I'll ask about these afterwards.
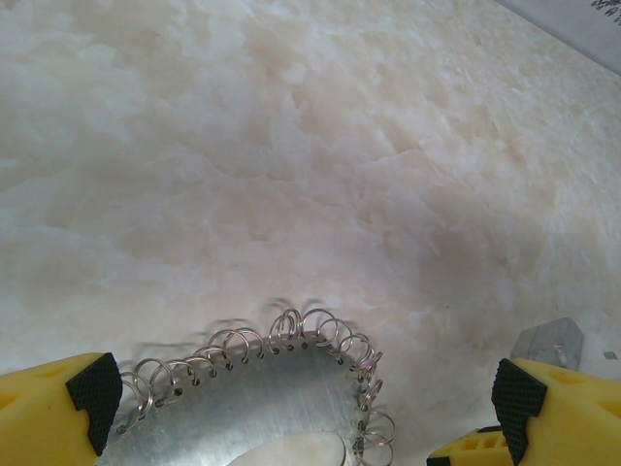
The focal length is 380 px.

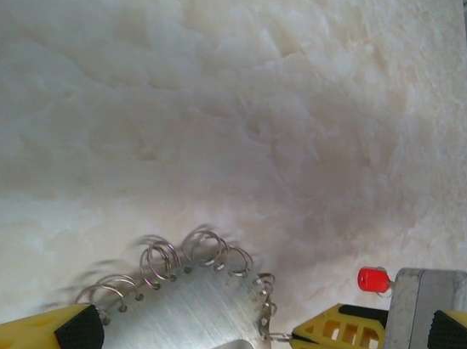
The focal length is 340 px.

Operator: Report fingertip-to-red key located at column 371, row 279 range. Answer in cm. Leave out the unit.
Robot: 26.3
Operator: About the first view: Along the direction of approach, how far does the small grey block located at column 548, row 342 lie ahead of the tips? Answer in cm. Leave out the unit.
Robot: 5.8
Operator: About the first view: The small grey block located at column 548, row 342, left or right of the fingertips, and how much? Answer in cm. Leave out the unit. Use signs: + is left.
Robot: -10.4
